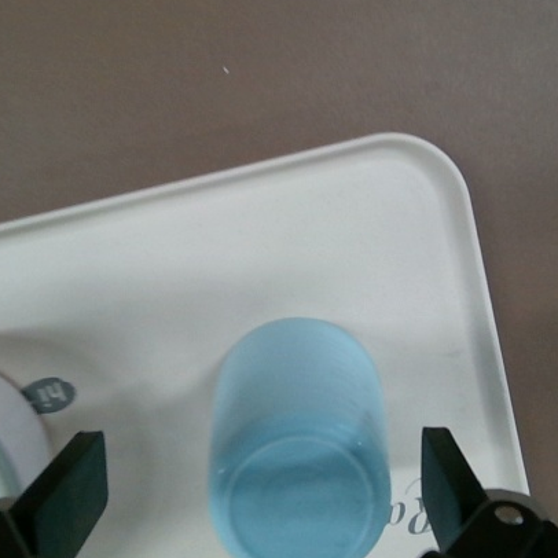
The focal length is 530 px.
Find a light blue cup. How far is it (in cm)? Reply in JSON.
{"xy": [300, 472], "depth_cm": 14.7}
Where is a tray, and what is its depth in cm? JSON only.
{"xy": [113, 301], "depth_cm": 23.4}
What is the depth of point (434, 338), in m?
0.239
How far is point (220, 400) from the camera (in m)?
0.212
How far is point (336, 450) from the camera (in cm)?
14.8
